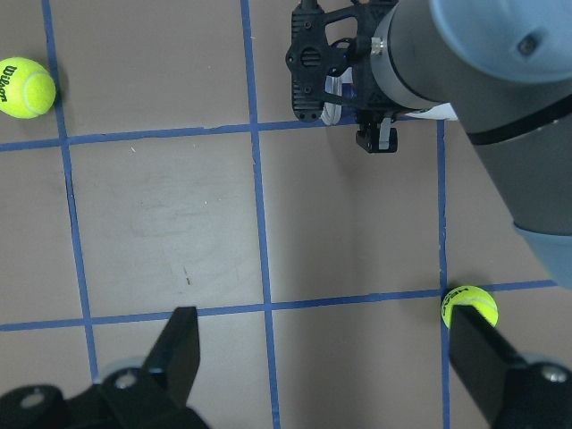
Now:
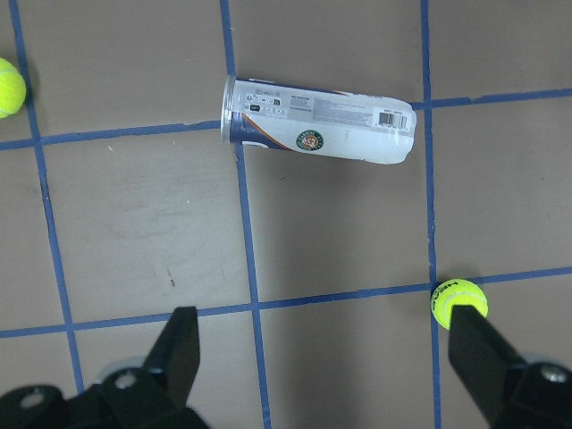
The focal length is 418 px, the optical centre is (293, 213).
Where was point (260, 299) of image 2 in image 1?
[273, 300]
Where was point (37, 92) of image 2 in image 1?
[65, 94]
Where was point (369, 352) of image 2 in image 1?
[379, 356]
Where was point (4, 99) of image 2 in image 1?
[36, 100]
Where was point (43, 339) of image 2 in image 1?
[62, 332]
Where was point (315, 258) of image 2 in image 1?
[328, 261]
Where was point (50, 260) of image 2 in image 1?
[72, 256]
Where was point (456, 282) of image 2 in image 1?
[466, 289]
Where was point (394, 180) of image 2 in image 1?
[407, 187]
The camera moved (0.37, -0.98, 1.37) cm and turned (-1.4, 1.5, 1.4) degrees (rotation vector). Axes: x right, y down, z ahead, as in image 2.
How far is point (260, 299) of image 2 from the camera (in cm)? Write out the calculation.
Match in image 1: (273, 300)
Lens distortion: small
Corrected for the turn = (273, 300) rotated by (1.4, -1.5, -1.4) degrees = (264, 290)
Shift in y = 290 − 299 = -9 px, too small to triangulate
Depth by eye ≈ 54.6 cm
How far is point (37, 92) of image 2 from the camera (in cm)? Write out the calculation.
Match in image 1: (65, 94)
Lens distortion: small
Corrected for the turn = (65, 94) rotated by (1.4, -1.5, -1.4) degrees = (46, 87)
Shift in x = 46 − 37 = 9 px, too small to triangulate
Depth by eye ≈ 48.9 cm
